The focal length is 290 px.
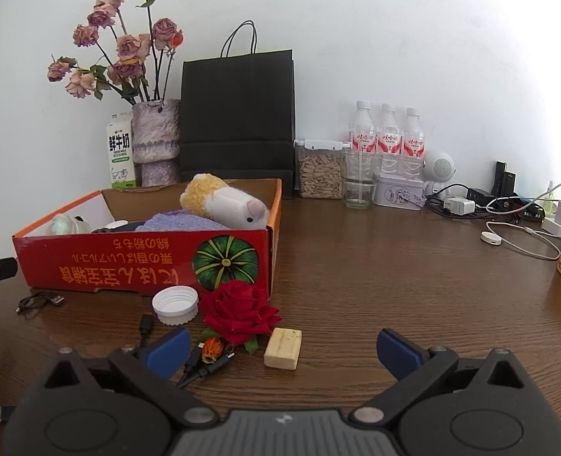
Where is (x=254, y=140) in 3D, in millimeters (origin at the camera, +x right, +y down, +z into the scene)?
(-56, -188, 594)

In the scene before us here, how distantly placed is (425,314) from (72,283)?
0.370 metres

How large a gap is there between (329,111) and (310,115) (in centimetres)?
4.6

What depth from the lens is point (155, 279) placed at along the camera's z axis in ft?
0.826

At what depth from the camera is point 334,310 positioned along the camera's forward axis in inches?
9.67

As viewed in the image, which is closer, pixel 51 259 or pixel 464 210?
pixel 51 259

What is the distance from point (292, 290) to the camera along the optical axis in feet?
0.912

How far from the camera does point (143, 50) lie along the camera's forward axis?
47.6 cm

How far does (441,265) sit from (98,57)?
3.332 ft

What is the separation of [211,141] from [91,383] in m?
0.606

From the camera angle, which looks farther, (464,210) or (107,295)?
(464,210)

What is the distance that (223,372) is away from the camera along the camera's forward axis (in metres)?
0.178

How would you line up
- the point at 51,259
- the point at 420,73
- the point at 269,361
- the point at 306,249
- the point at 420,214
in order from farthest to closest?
the point at 420,73, the point at 420,214, the point at 306,249, the point at 51,259, the point at 269,361

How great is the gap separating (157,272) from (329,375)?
17.5 cm

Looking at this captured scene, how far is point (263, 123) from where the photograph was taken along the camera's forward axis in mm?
578

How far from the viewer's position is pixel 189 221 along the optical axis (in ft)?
1.041

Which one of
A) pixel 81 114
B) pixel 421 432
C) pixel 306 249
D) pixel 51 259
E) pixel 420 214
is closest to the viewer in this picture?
pixel 421 432

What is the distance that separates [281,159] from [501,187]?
60.3 cm

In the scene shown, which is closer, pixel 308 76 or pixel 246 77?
pixel 246 77

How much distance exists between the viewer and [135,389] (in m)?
0.061

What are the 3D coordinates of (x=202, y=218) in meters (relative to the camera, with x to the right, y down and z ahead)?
(-0.092, -0.012, 0.333)

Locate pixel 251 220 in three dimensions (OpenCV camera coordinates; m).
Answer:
(-0.034, -0.010, 0.347)

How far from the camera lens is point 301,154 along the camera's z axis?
1.961 ft
